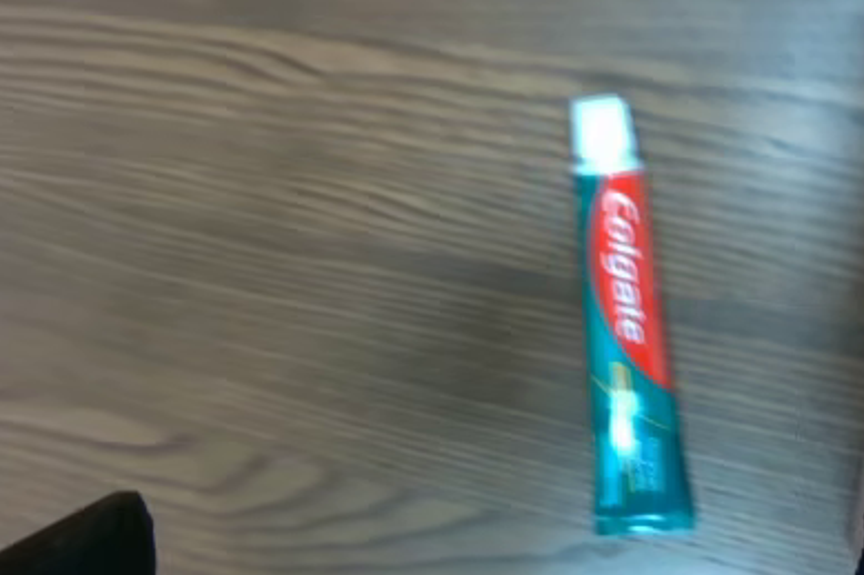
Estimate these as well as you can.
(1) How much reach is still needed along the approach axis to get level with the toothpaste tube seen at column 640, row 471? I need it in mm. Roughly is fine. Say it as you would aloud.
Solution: One hundred eleven millimetres
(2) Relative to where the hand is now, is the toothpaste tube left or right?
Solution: Right
